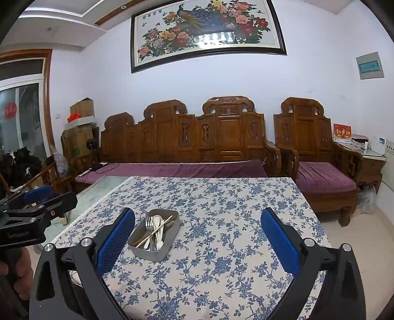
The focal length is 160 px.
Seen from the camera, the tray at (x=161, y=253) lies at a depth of 384 millimeters.
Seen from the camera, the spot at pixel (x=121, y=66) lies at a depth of 1624 millimeters.
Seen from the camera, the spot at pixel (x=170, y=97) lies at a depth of 1616 millimeters.
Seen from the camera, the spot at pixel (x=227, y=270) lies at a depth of 339 millimeters.
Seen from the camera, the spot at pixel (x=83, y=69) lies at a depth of 1772 millimeters.
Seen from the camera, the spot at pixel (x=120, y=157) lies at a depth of 1862 millimeters.
